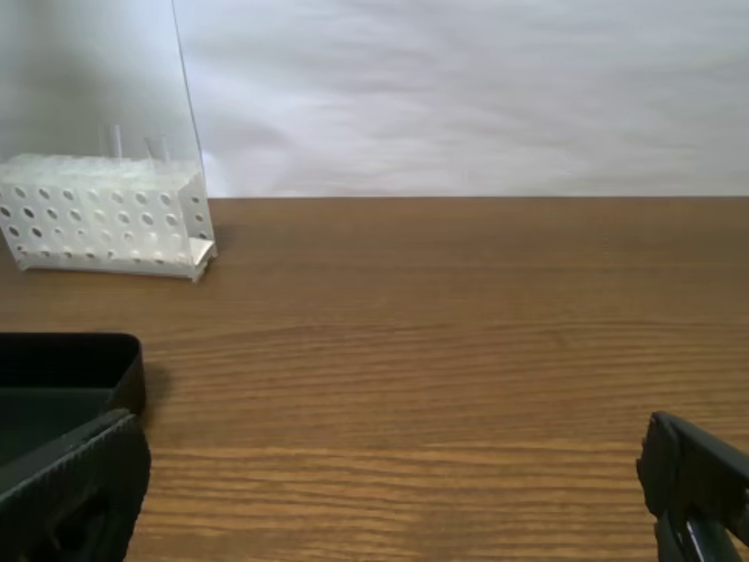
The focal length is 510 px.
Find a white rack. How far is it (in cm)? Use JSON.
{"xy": [94, 213], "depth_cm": 44.1}
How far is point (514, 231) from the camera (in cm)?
55.4
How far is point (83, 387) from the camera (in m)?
0.34
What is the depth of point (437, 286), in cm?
46.2
